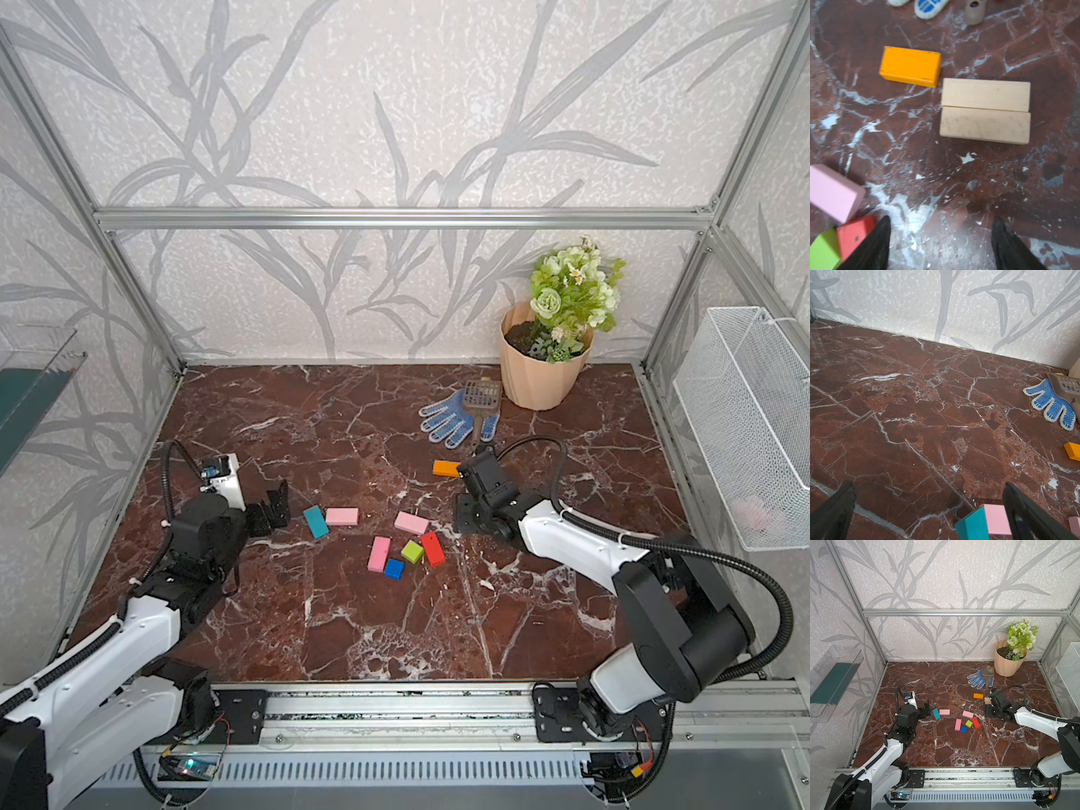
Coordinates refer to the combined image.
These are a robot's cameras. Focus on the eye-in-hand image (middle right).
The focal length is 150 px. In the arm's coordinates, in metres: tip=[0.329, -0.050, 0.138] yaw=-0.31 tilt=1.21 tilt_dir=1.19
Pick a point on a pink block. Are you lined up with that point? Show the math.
Pink block: at (995, 517)
Where the gripper would land if lowered vertically: (908, 522)
Gap right in the picture ≈ 0.111 m
Gap up in the picture ≈ 0.004 m
Picture right, in the arm's axes = (cos(yaw), sin(yaw)) = (cos(-0.31), sin(-0.31)) = (0.952, -0.305)
Picture up, in the arm's axes = (-sin(yaw), cos(yaw)) = (0.305, 0.952)
Move = gap right × picture right + gap up × picture up = 0.111 × (0.952, -0.305) + 0.004 × (0.305, 0.952) = (0.107, -0.030) m
Target = tip + move = (0.329, -0.050) + (0.107, -0.030) = (0.436, -0.080) m
Distance to move = √(0.107² + (-0.030)²) = 0.111 m
Lined up (within 0.02 m)? 0.111 ≥ 0.02, so no
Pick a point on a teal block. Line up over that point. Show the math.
Teal block: at (971, 525)
Where the gripper would land if lowered vertically: (908, 522)
Gap right in the picture ≈ 0.068 m
Gap up in the picture ≈ -0.005 m
Picture right, in the arm's axes = (cos(yaw), sin(yaw)) = (cos(-0.31), sin(-0.31)) = (0.952, -0.305)
Picture up, in the arm's axes = (-sin(yaw), cos(yaw)) = (0.305, 0.952)
Move = gap right × picture right + gap up × picture up = 0.068 × (0.952, -0.305) + (-0.005) × (0.305, 0.952) = (0.063, -0.026) m
Target = tip + move = (0.329, -0.050) + (0.063, -0.026) = (0.392, -0.076) m
Distance to move = √(0.063² + (-0.026)²) = 0.068 m
Lined up to begin with (within 0.02 m)? 0.068 ≥ 0.02, so no
